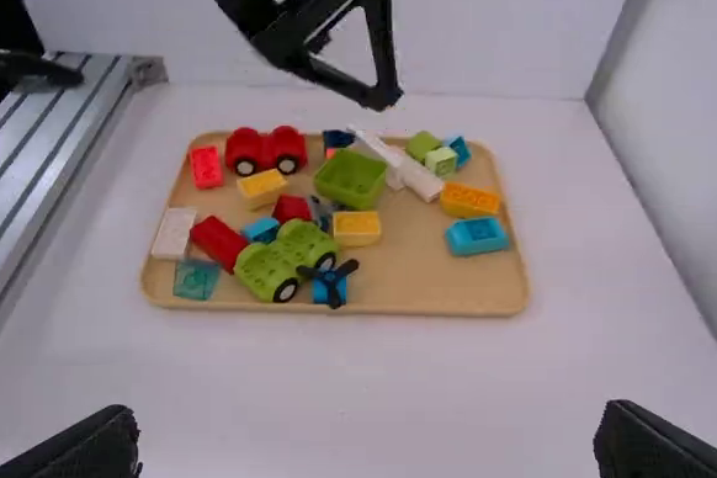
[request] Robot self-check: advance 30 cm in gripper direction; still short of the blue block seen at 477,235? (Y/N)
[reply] Y
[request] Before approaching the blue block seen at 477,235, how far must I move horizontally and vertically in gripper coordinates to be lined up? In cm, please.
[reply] Move the gripper 11.2 cm to the right and 13.1 cm down.
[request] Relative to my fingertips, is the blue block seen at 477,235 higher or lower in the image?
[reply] The blue block seen at 477,235 is higher in the image.
